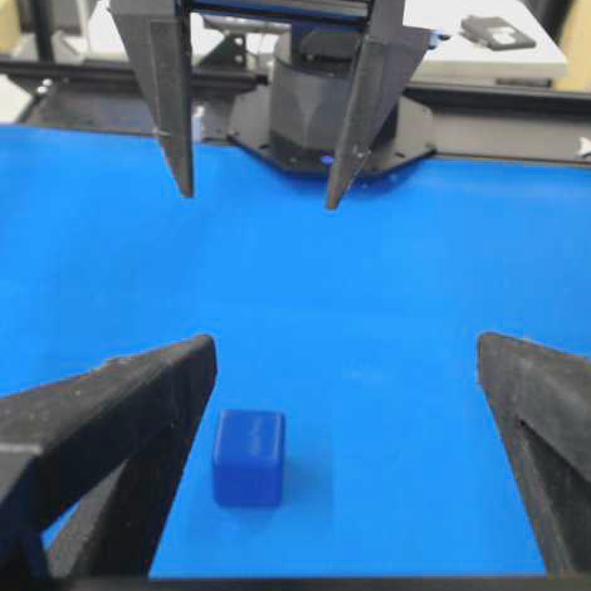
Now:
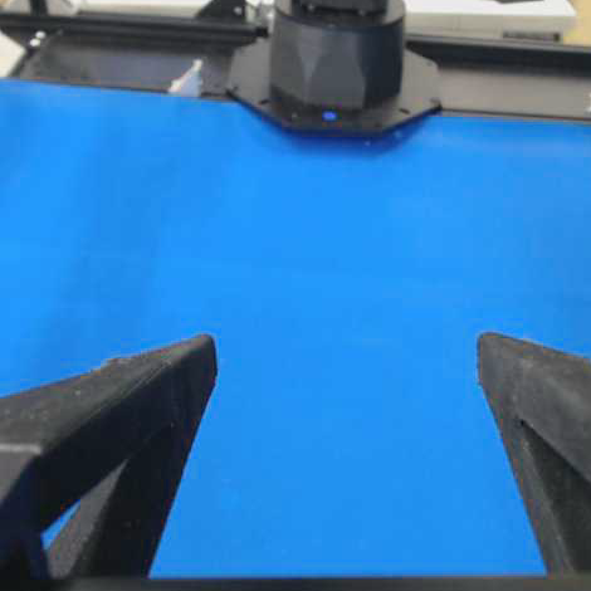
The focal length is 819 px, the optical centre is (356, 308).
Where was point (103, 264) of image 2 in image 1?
[107, 304]
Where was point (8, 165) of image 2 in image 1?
[14, 208]
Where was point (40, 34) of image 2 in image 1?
[47, 82]
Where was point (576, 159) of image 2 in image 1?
[568, 201]
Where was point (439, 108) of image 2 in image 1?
[434, 152]
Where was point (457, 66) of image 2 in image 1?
[451, 111]
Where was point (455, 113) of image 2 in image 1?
[450, 157]
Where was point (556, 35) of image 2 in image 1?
[548, 81]
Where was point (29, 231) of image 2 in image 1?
[34, 272]
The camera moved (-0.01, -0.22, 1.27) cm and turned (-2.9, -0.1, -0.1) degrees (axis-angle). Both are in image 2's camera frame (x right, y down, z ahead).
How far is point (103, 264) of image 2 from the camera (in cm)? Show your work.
Same point in image 1: (107, 304)
Lens distortion: small
With the camera's turn undone = (107, 304) rotated by (2.9, 0.1, 0.1) degrees = (108, 262)
Shift in x = 108 - 103 = 5 px, too small to triangulate
Estimated depth ≈ 57.2 cm
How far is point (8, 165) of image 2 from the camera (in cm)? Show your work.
Same point in image 1: (14, 208)
Lens distortion: small
With the camera's turn undone = (14, 208) rotated by (2.9, 0.1, 0.1) degrees = (13, 165)
Shift in x = 13 - 8 = 5 px, too small to triangulate
Estimated depth ≈ 64.2 cm
